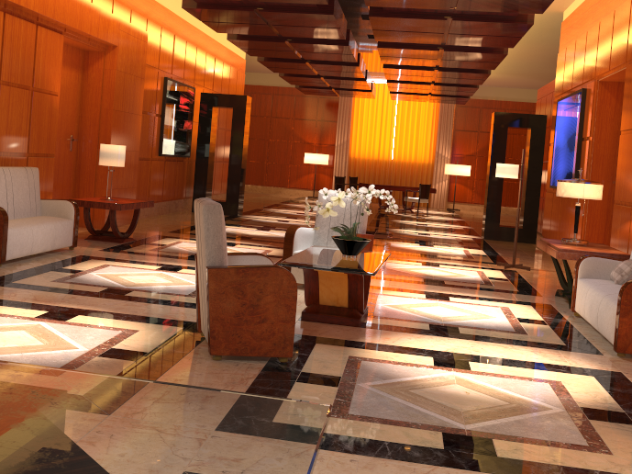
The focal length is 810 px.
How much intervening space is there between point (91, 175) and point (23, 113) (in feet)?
8.62

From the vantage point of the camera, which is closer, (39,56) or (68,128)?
(39,56)

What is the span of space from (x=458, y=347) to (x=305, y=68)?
12.6m

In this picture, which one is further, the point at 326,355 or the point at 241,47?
the point at 241,47

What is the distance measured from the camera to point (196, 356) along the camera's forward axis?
5.07 metres

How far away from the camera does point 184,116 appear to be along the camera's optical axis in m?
16.0

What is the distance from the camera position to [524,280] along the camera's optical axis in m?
10.3

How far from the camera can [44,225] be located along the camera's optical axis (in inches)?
337

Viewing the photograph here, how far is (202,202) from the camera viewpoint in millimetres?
5097

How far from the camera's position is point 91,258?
8875 mm

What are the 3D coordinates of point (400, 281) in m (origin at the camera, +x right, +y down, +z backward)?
(0.94, 0.49, -9.23)

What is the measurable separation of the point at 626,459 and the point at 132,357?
2724 millimetres

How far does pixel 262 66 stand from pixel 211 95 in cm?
978

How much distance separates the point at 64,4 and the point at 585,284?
270 inches

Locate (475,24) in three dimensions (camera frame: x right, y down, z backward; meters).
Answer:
(2.16, -2.88, -11.00)

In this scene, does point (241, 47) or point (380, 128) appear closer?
point (241, 47)

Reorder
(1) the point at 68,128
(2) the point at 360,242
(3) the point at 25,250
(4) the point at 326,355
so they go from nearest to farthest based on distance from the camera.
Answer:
(4) the point at 326,355 → (2) the point at 360,242 → (3) the point at 25,250 → (1) the point at 68,128

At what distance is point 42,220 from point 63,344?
4009 millimetres

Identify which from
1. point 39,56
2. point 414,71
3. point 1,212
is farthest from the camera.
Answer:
point 414,71

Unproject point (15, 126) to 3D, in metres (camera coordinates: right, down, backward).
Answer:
(-3.50, -1.28, -9.20)

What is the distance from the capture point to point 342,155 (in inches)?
1093

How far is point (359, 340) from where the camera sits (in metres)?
5.99

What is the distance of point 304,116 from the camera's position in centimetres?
2795
